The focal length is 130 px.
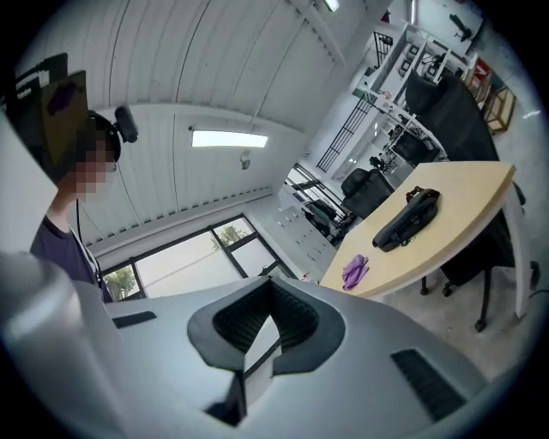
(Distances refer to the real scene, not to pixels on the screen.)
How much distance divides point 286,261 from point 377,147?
5.608 m

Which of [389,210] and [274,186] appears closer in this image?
[389,210]

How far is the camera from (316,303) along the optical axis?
0.065 metres

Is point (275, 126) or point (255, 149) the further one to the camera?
point (255, 149)

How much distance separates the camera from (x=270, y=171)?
3.258m

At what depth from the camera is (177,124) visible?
115.2 cm

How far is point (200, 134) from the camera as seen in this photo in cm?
116.3

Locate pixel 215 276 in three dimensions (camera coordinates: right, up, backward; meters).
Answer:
(-1.125, -1.166, -2.286)

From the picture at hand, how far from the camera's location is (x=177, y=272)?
2013 millimetres

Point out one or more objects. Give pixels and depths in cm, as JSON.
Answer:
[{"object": "cloth", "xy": [354, 270], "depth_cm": 50.1}]

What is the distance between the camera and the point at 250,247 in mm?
2945

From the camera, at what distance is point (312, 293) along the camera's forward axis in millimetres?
76

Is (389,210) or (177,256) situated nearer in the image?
(389,210)

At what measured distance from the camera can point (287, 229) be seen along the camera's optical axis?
2.679 m

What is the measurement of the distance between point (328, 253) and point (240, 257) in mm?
1934

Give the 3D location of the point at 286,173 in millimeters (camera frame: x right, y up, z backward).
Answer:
(380, 1216, -3518)

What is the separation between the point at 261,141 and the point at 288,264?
255.1 cm

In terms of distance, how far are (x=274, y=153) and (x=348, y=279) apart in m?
2.919
